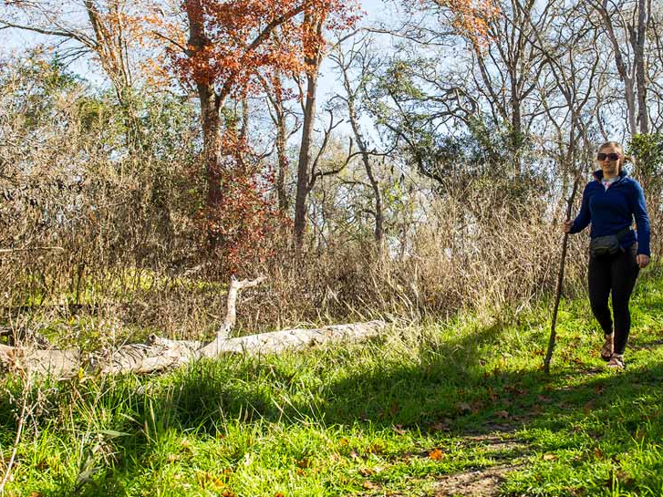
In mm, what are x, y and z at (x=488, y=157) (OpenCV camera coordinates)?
(4098, -2386, 16935)

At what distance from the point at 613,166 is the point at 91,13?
1599 centimetres

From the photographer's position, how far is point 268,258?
44.4ft

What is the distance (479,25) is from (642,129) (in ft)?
21.3

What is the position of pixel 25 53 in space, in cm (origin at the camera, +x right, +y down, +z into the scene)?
(-710, -457, 1651)

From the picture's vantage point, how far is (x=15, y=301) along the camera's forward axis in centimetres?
866

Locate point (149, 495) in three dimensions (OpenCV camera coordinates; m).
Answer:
(-0.95, 1.31, 3.66)

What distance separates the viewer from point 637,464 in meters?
3.35

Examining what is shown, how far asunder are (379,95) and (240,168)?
8.07 m

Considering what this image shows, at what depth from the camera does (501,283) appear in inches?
320

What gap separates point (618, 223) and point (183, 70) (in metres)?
12.6

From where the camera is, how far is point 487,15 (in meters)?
19.4

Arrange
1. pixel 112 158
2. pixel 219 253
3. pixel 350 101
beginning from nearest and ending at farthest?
pixel 112 158 < pixel 219 253 < pixel 350 101

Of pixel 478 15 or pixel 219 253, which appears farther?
pixel 478 15

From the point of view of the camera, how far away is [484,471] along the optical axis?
12.8 feet

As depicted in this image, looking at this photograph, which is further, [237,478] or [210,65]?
[210,65]

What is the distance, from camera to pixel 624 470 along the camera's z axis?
3.35 metres

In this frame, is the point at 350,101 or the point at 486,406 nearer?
the point at 486,406

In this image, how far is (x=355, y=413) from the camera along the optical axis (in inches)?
201

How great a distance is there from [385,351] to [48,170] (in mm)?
4521

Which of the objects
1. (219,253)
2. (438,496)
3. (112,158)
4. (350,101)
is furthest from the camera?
(350,101)

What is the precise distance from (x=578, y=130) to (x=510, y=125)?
359 inches

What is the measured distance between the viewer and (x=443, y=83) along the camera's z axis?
22.5 meters
